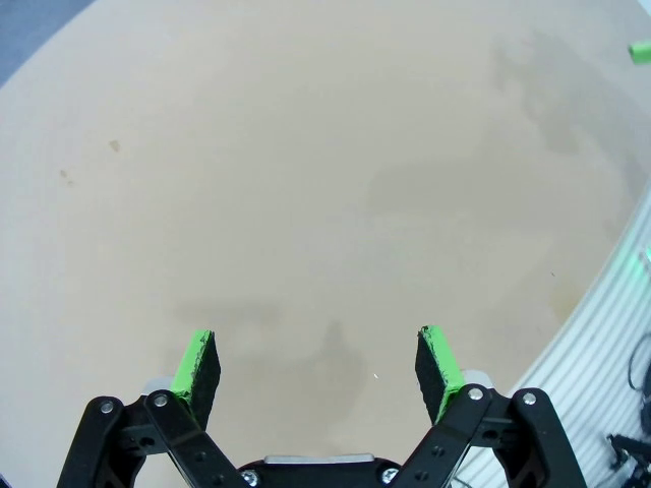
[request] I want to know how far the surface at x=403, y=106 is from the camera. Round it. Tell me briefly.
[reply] The distance from the camera to the surface at x=403, y=106 is 30 centimeters.
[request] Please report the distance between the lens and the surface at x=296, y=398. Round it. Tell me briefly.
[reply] The range from the camera to the surface at x=296, y=398 is 28 centimeters.
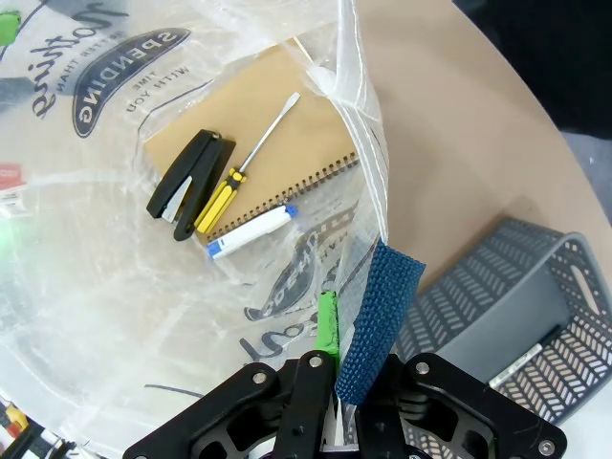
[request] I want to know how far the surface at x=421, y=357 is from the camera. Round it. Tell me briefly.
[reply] The distance from the camera to the surface at x=421, y=357 is 10 centimeters.
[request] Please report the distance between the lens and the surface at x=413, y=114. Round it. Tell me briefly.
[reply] The range from the camera to the surface at x=413, y=114 is 34 centimeters.
